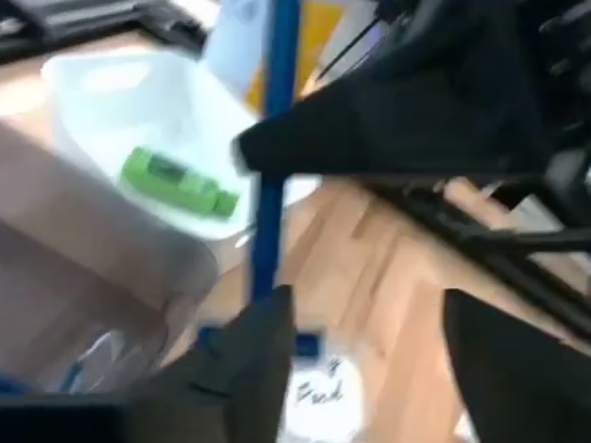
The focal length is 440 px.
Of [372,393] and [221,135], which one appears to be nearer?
[372,393]

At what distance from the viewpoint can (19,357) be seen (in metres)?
0.270

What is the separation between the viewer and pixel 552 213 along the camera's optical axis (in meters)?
0.684

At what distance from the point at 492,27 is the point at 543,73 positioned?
0.063 ft

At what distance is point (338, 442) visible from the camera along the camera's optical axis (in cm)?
28.5

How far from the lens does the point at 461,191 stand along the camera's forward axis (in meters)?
0.641

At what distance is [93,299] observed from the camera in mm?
312

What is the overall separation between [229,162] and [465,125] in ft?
1.101

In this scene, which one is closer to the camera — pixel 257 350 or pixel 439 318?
pixel 257 350

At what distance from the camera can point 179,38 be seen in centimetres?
55.5

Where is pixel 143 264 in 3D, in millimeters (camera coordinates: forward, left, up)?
(346, 117, -33)

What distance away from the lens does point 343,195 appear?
519mm

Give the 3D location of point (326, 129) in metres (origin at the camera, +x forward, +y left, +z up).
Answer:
(0.120, -0.009, 0.025)

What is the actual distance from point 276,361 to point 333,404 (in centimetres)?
23.6

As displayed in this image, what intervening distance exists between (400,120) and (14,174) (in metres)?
0.337

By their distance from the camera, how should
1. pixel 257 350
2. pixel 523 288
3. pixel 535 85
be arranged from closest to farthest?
pixel 257 350
pixel 535 85
pixel 523 288

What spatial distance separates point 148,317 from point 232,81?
0.226 metres

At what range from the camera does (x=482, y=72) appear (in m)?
0.111

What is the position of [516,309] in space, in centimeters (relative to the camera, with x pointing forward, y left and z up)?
(51.4, -27.2, -10.8)

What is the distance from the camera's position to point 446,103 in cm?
11.8

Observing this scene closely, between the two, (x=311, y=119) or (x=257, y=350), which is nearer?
(x=257, y=350)

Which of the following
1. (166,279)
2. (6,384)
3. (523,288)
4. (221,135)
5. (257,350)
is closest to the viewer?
(257,350)

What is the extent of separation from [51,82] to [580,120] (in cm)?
35.0
